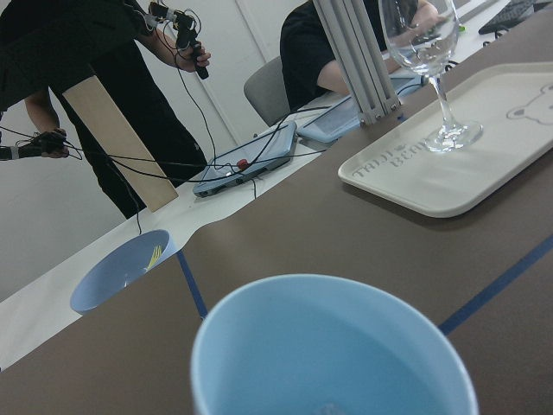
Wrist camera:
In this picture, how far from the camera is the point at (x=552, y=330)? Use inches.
approx. 9.9 in

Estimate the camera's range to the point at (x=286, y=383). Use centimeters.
approx. 18.3 cm

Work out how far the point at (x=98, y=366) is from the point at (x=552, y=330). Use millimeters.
approx. 449 mm

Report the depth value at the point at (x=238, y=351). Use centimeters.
approx. 17.2 cm

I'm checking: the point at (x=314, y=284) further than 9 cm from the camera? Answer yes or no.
yes

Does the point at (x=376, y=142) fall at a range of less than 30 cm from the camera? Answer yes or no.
no

